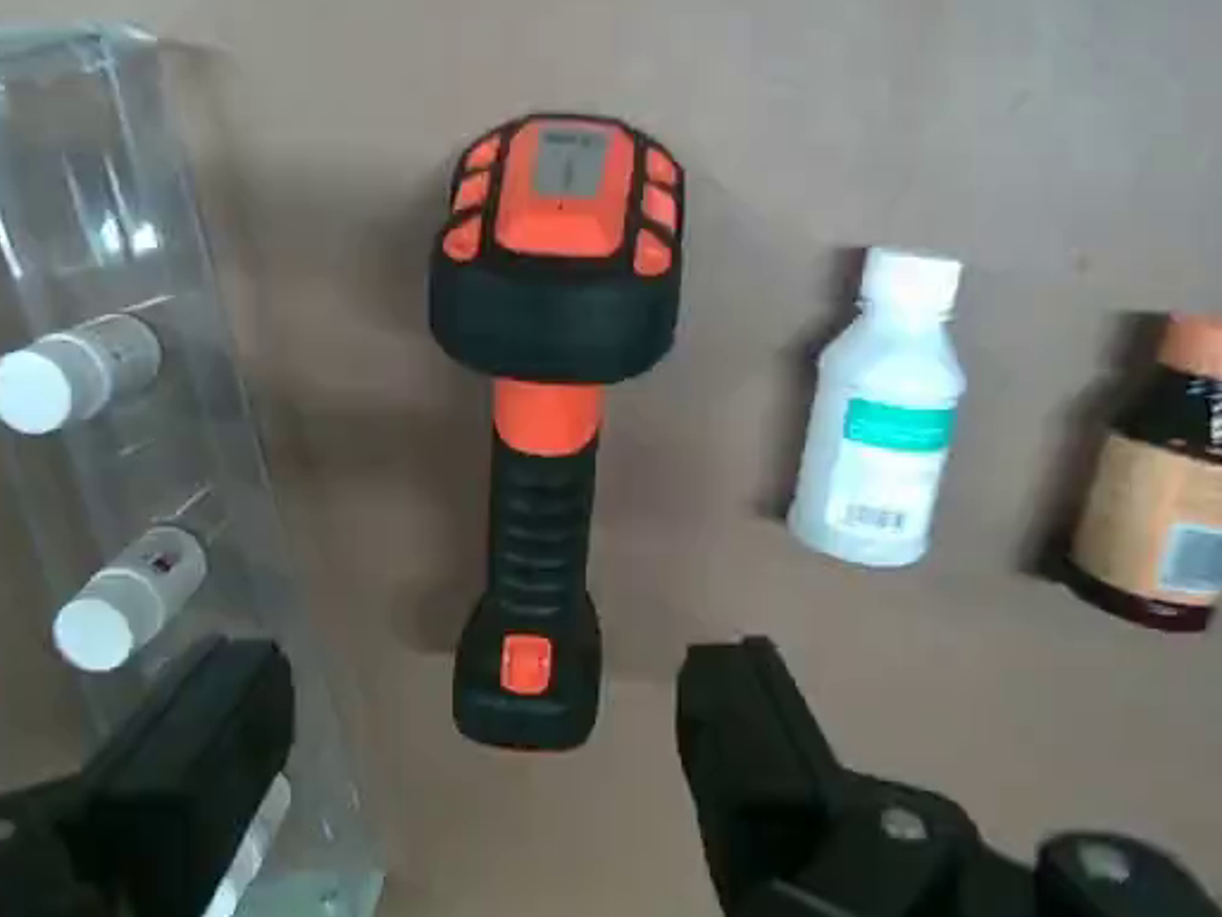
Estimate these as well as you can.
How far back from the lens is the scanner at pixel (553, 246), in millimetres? 241 millimetres
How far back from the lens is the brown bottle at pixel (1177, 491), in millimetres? 286 millimetres
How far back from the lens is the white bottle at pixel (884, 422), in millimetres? 285 millimetres
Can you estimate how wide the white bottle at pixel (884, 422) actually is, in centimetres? 4.1 centimetres
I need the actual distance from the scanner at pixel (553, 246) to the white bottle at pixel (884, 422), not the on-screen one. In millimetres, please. 122 millimetres
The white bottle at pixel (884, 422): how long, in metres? 0.099 metres
